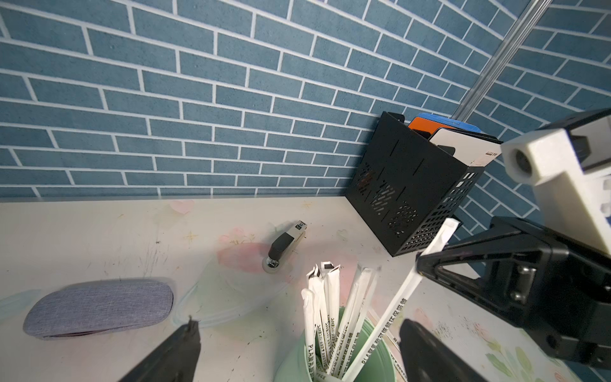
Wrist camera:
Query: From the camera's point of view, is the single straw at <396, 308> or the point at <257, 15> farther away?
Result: The point at <257, 15>
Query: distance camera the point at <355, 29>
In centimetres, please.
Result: ~44 centimeters
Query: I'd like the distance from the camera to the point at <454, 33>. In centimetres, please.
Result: ~52 centimeters
